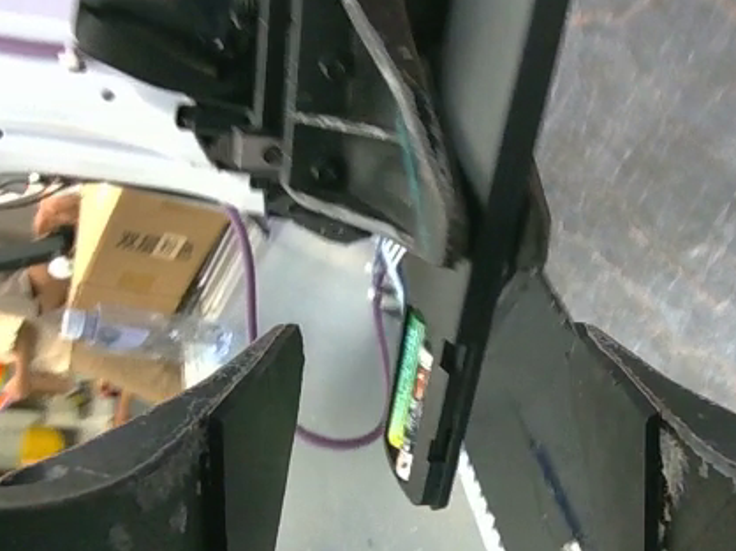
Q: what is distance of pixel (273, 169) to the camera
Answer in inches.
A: 8.4in
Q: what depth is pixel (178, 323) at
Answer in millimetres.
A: 856mm
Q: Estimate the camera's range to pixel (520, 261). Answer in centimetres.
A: 14.8cm
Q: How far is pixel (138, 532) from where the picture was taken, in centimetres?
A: 7.0cm
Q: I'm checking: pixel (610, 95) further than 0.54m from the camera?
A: no
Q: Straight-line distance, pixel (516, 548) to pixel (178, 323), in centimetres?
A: 56.4cm
